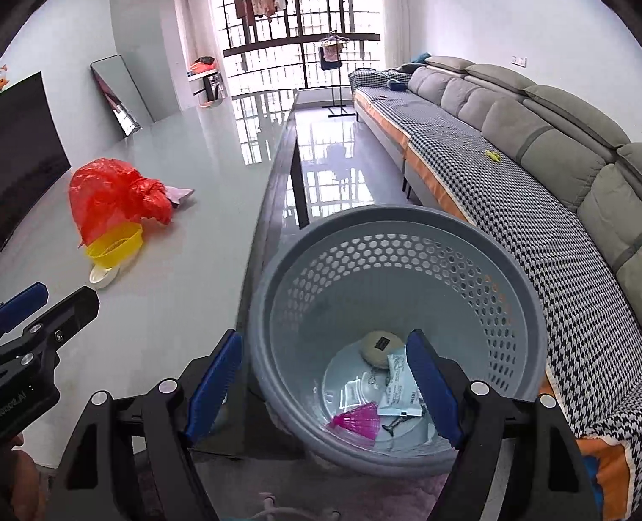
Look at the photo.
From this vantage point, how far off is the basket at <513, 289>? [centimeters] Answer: 21.1 cm
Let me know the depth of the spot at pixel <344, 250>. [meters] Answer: 0.306 m
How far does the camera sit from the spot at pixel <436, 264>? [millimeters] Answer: 300 mm
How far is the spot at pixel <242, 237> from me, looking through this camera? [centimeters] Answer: 23.5 cm
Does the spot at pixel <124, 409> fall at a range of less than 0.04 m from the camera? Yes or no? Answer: no
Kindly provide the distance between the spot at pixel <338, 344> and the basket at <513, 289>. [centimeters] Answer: 29.0 cm
